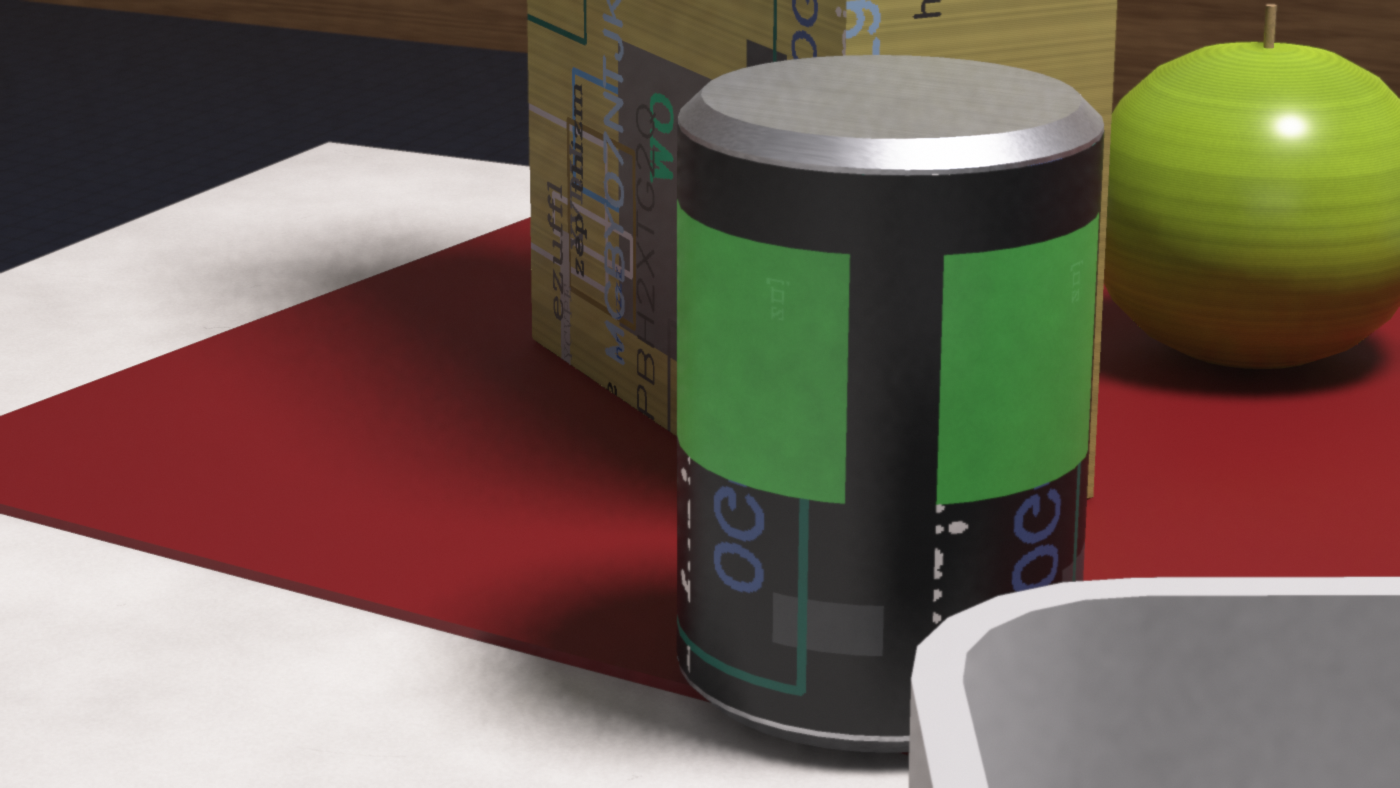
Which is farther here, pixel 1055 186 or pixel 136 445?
pixel 136 445

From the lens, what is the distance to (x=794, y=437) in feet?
1.654

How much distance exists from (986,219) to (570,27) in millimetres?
231

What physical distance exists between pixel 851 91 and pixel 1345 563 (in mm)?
162

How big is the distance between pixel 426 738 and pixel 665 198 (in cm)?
17.5

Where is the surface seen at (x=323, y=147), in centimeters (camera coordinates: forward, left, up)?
(95.2, 12.0, 7.9)

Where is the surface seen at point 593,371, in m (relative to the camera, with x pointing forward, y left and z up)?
(0.717, 0.026, 0.005)

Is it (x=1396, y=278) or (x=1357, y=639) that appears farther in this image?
(x=1396, y=278)

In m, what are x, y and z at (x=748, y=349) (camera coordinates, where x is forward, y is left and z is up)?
(0.505, -0.008, 0.008)

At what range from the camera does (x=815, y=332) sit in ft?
1.630

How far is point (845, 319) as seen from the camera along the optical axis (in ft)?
1.622

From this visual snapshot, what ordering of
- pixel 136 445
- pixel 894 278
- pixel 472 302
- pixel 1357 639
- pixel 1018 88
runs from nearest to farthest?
pixel 1357 639, pixel 894 278, pixel 1018 88, pixel 136 445, pixel 472 302

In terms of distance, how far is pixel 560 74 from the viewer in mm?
710

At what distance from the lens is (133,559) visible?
61.5 centimetres

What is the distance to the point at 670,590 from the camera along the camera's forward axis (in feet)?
1.947

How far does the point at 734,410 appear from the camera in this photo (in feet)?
1.676

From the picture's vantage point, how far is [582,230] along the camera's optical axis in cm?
71.1

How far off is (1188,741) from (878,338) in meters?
0.084

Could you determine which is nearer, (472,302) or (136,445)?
(136,445)

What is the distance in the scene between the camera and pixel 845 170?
1.597 feet

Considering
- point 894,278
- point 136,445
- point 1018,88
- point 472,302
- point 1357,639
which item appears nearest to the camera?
point 1357,639

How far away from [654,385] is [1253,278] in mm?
141
